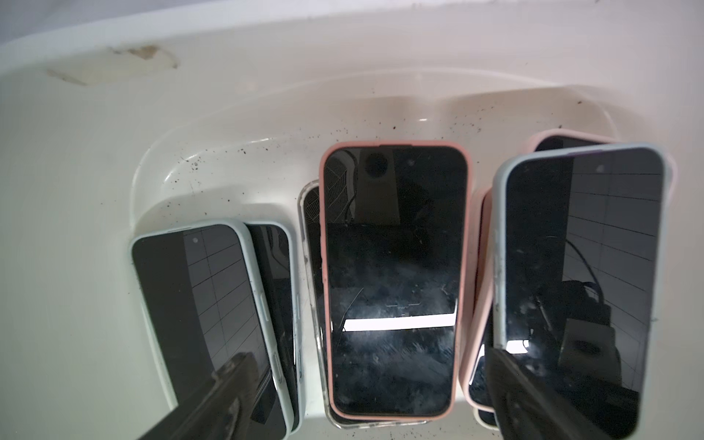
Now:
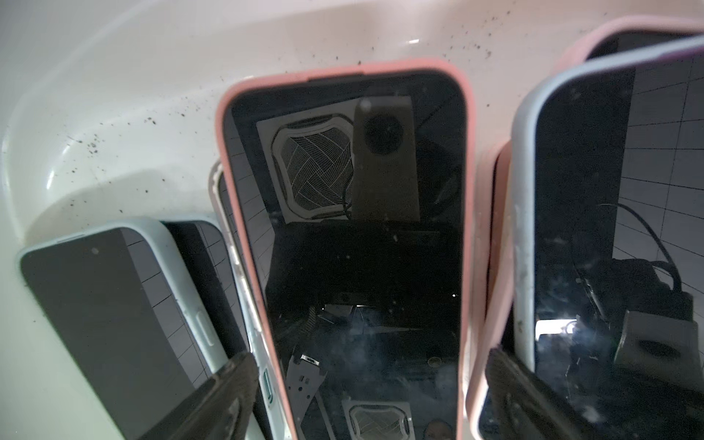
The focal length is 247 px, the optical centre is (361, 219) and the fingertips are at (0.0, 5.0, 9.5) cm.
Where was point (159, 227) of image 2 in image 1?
[244, 226]
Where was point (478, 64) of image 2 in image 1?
[472, 135]
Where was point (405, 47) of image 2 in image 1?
[426, 120]
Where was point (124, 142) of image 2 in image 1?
[219, 163]
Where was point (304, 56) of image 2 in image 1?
[358, 120]
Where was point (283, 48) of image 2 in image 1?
[345, 115]
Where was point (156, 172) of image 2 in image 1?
[239, 187]
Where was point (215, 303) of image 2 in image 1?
[269, 288]
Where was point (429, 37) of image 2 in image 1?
[441, 116]
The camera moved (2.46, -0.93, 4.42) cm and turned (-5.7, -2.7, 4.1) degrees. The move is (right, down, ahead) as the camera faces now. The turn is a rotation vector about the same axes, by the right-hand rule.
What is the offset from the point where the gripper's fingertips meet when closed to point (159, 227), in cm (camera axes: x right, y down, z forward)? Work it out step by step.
Same point in image 1: (244, 226)
Lens distortion: small
Without the rotation = (244, 226) rotated by (5.7, 2.7, -4.1) degrees = (258, 209)
Shift in x = 258 − 159 = 99 px
Pixels from centre = 258 − 361 = -103 px
Depth = (focal length × move right − pixels from centre × move ahead) ÷ shift = (247 × 2.46 − (-103) × 4.42) ÷ 99 = (607.62 − (-455.26)) ÷ 99 = 1062.88 ÷ 99 = 10.7 cm
Right of the camera = (x − centre x) × depth ÷ focal length = (159 − 361) × 10.7 ÷ 247 = -8.8 cm
Down from the camera = (y − centre y) × depth ÷ focal length = (227 − 219) × 10.7 ÷ 247 = 0.3 cm
Offset = (right, down, depth) − fingertips = (-8.8, 0.3, 10.7) − (0.0, 5.0, 9.5) = (-8.8, -4.7, 1.2) cm
Is that point where the fingertips would close? no
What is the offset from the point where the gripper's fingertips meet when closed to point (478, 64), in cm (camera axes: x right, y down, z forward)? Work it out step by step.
Same point in image 1: (472, 135)
Lens distortion: small
Without the rotation = (472, 135) rotated by (5.7, 2.7, -4.1) degrees = (484, 95)
Shift in y = 95 − 64 = 31 px
Pixels from centre = 95 − 219 = -124 px
Depth = (focal length × move down − pixels from centre × move ahead) ÷ shift = (247 × (-0.93) − (-124) × 4.42) ÷ 31 = (-229.71 − (-548.08)) ÷ 31 = 318.37 ÷ 31 = 10.3 cm
Right of the camera ≈ 4.9 cm
Down from the camera ≈ -6.1 cm
Offset = (right, down, depth) − fingertips = (4.9, -6.1, 10.3) − (0.0, 5.0, 9.5) = (4.9, -11.1, 0.8) cm
Is that point where the fingertips would close? no
